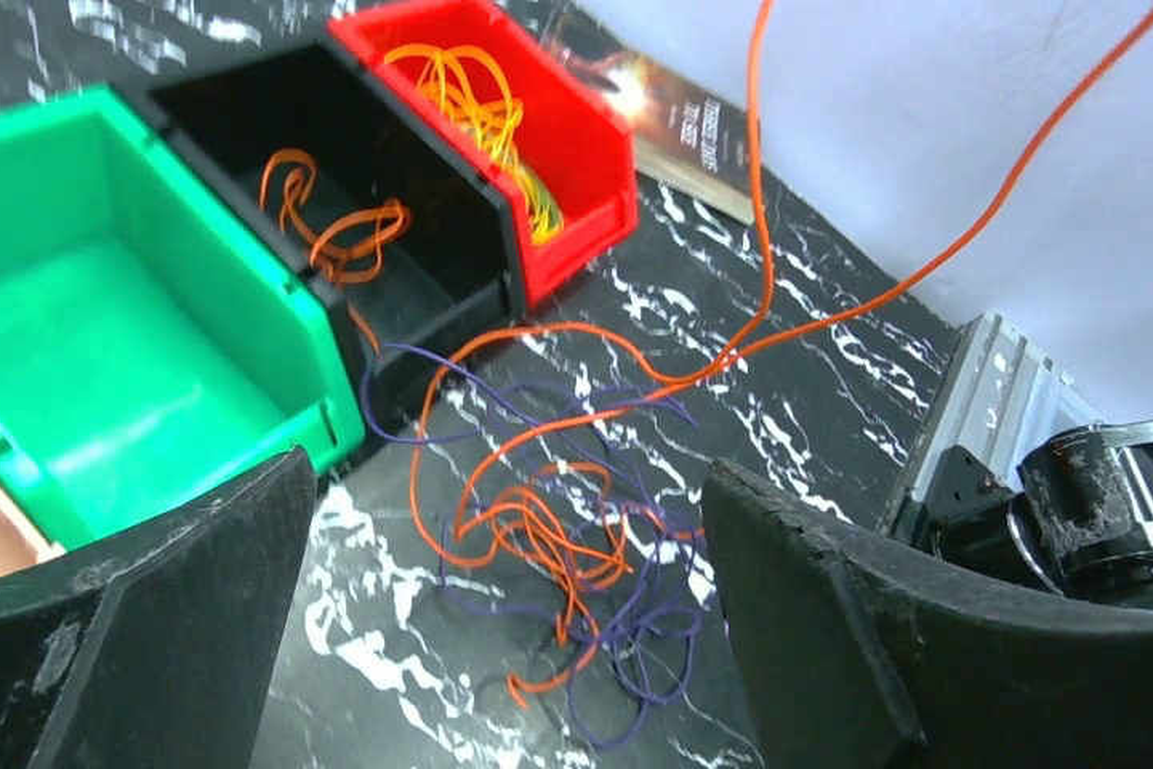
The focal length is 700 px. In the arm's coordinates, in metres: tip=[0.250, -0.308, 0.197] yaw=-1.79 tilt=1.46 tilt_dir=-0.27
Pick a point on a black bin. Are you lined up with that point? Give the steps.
Black bin: at (297, 96)
Spot straight below the gripper: (344, 651)
Error right in the picture ≈ -0.071 m
Error up in the picture ≈ 0.272 m
Picture right, in the arm's axes = (cos(yaw), sin(yaw)) = (cos(-1.79), sin(-1.79)) = (-0.217, -0.976)
Picture up, in the arm's axes = (-sin(yaw), cos(yaw)) = (0.976, -0.217)
Move = error right * picture right + error up * picture up = -0.071 * (-0.217, -0.976) + 0.272 * (0.976, -0.217) = (0.281, 0.010) m
Goal = tip + move = (0.250, -0.308) + (0.281, 0.010) = (0.531, -0.298) m
Length of the move = sqrt(0.281^2 + 0.010^2) = 0.281 m
Lined up (within 0.02 m)? 0.281 >= 0.02, so no
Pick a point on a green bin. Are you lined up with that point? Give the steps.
Green bin: at (108, 335)
Spot straight below the gripper: (344, 651)
Error right in the picture ≈ -0.127 m
Error up in the picture ≈ 0.128 m
Picture right, in the arm's axes = (cos(yaw), sin(yaw)) = (cos(-1.79), sin(-1.79)) = (-0.217, -0.976)
Picture up, in the arm's axes = (-sin(yaw), cos(yaw)) = (0.976, -0.217)
Move = error right * picture right + error up * picture up = -0.127 * (-0.217, -0.976) + 0.128 * (0.976, -0.217) = (0.152, 0.096) m
Goal = tip + move = (0.250, -0.308) + (0.152, 0.096) = (0.402, -0.212) m
Length of the move = sqrt(0.152^2 + 0.096^2) = 0.180 m
Lined up (within 0.02 m)? 0.180 >= 0.02, so no
